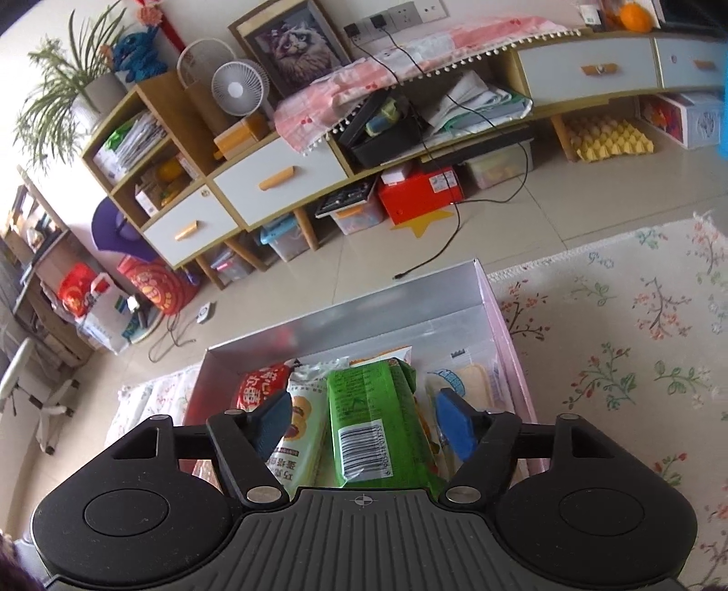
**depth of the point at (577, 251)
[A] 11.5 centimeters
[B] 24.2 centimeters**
B

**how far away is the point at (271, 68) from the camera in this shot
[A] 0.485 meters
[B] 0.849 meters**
B

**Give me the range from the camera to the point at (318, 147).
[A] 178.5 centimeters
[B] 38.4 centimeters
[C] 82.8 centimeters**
C

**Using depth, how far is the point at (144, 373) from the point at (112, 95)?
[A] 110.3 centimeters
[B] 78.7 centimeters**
A

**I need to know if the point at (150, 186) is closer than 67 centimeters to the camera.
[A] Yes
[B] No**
B

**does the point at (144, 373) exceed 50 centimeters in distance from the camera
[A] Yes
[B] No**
A

